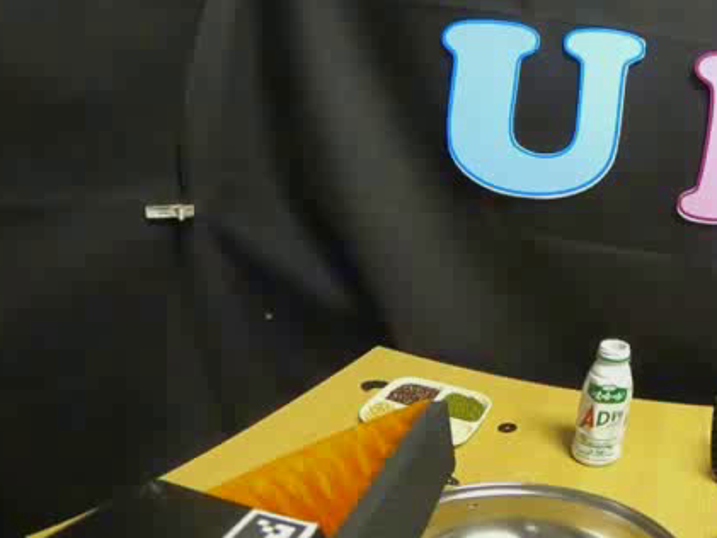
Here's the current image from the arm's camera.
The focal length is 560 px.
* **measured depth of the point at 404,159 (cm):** 91
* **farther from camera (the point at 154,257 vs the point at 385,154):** point at 154,257
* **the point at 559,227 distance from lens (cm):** 84
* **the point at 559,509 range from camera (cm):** 50
